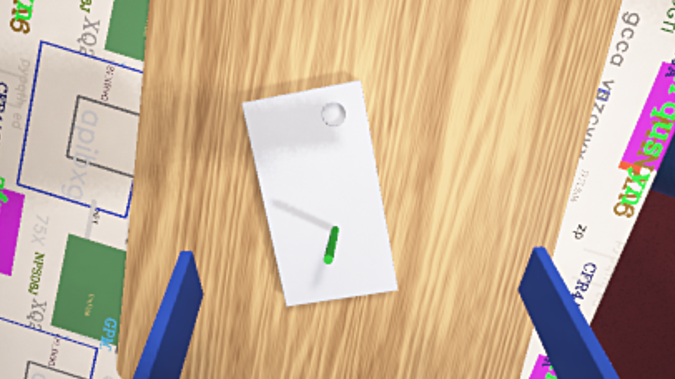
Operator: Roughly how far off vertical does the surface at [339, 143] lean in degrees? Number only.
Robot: 90
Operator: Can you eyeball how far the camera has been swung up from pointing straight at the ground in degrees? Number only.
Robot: 14
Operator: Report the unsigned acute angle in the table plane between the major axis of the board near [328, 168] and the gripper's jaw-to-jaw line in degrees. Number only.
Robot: 79
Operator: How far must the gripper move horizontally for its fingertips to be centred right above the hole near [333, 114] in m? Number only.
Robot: 0.043
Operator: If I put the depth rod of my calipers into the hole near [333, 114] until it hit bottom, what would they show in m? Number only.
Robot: 0.005
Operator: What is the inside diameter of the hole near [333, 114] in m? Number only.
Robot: 0.012
